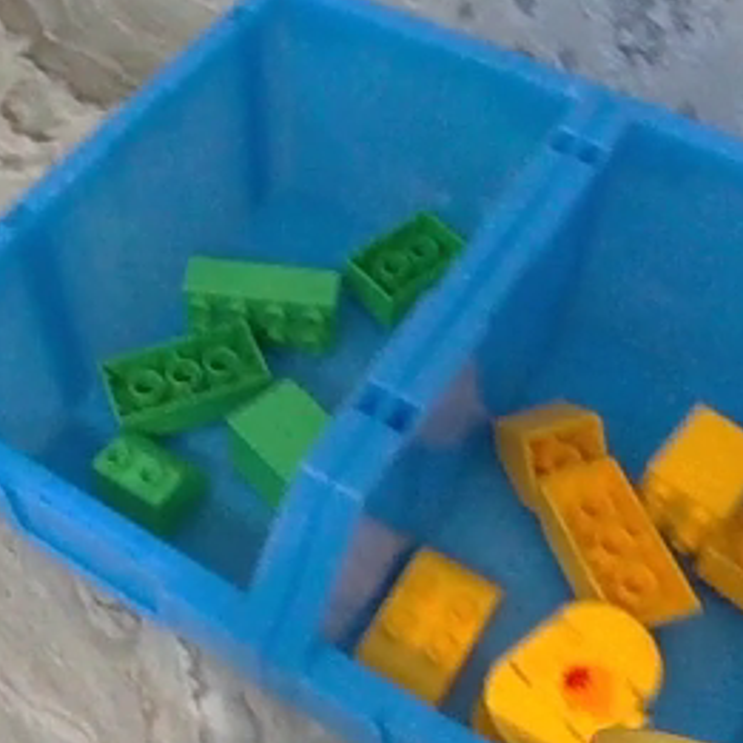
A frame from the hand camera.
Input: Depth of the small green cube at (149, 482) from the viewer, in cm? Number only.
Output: 41.1
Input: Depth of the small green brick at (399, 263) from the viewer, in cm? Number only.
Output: 48.6
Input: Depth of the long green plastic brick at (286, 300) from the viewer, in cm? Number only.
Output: 45.9
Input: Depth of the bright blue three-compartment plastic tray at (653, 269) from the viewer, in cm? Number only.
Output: 43.1
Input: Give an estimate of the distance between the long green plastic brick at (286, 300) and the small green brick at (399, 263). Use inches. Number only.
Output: 2.4
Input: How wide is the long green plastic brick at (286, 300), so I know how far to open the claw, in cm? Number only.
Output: 2.9
